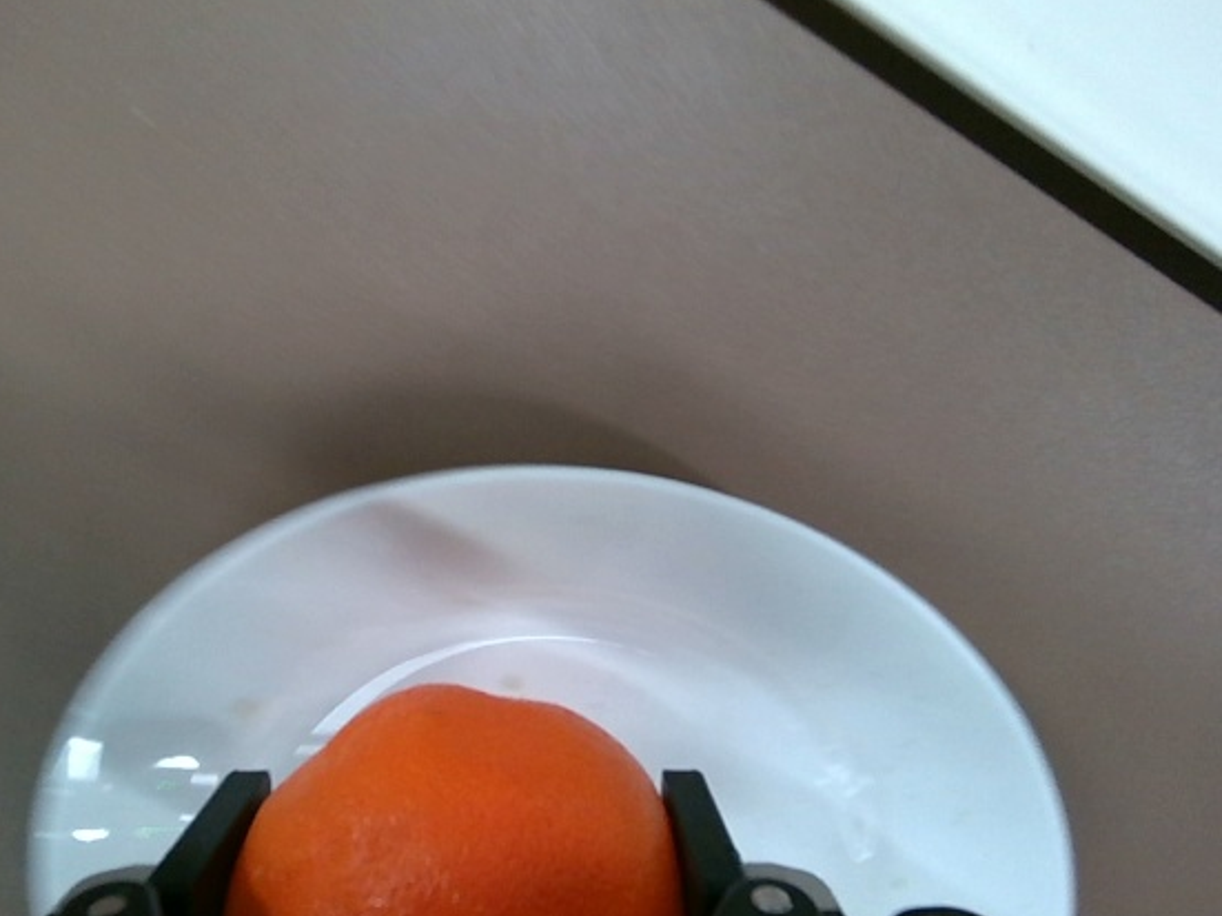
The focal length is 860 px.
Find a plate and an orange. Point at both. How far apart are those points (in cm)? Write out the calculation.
Plate: at (746, 653), depth: about 19.4 cm
Orange: at (471, 848), depth: about 11.6 cm
Difference in the image plane: about 5.9 cm
Depth difference = 19.4 - 11.6 = 7.8 cm
Straight-line distance = sqrt(difference in the image plane^2 + depth difference^2) = sqrt(5.9^2 + 7.8^2) = 9.8 cm
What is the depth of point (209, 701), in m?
0.190
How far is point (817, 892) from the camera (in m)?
0.116
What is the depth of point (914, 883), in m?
0.208
